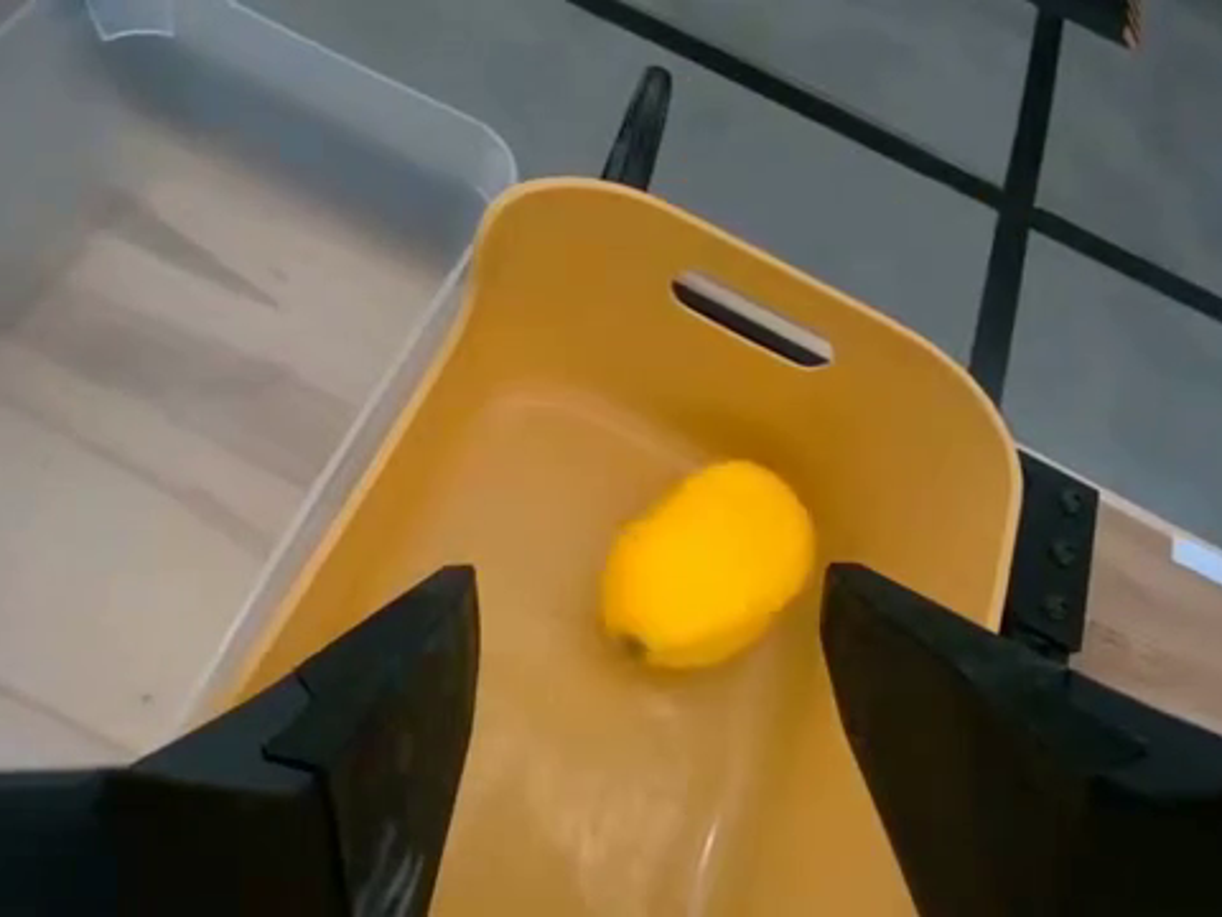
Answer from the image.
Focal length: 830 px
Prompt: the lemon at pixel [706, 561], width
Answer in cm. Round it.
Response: 4

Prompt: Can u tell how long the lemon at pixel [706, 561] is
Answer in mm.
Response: 60

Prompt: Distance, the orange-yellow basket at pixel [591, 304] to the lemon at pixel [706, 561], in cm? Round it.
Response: 8

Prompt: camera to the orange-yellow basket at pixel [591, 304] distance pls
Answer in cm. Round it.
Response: 23

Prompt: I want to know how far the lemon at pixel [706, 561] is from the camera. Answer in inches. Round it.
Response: 8

